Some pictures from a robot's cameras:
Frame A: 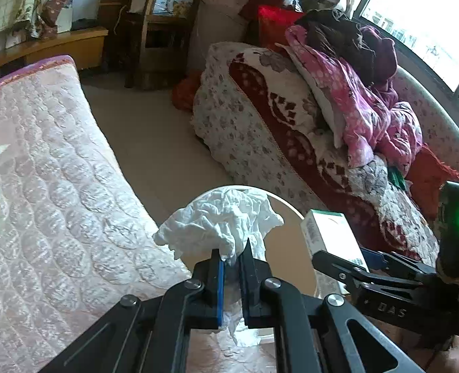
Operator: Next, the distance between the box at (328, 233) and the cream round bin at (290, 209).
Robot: Around 18.7 cm.
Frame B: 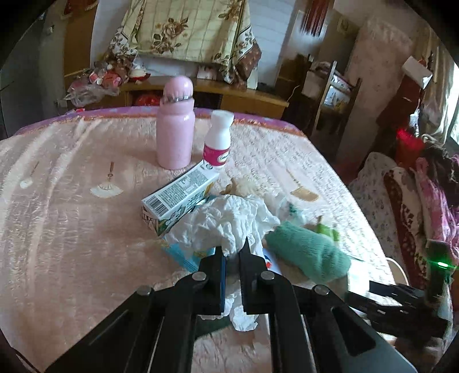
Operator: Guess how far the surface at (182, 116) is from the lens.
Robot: Somewhere near 25.3 cm.
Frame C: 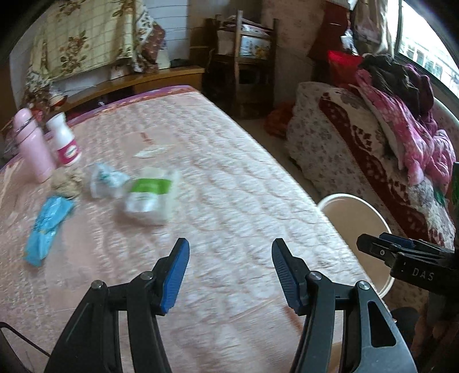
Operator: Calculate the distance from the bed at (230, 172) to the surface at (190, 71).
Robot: 123.4 cm
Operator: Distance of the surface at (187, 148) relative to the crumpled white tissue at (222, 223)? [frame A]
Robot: My estimate is 88.0 cm.
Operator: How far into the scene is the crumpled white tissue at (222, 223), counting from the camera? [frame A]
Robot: That's 11.5 cm.
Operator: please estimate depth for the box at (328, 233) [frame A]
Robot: It's roughly 18.9 cm from the lens.
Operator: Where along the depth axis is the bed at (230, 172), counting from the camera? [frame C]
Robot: The camera is 25.5 cm from the bed at (230, 172).
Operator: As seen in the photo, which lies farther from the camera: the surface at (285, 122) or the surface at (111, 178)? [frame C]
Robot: The surface at (285, 122) is more distant.
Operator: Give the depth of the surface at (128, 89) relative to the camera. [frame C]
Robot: About 97.7 cm.
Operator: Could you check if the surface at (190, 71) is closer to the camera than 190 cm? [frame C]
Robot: yes
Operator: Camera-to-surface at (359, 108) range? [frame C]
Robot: I'd estimate 49.1 cm.
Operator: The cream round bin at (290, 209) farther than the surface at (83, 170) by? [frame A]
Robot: The cream round bin at (290, 209) is 19.0 cm farther back.
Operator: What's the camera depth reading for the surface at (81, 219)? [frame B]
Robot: 20.0 cm from the camera.
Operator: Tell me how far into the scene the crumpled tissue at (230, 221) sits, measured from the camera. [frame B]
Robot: It's 11.7 cm away.
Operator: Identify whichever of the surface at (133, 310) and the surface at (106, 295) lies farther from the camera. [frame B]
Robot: The surface at (106, 295) is deeper.
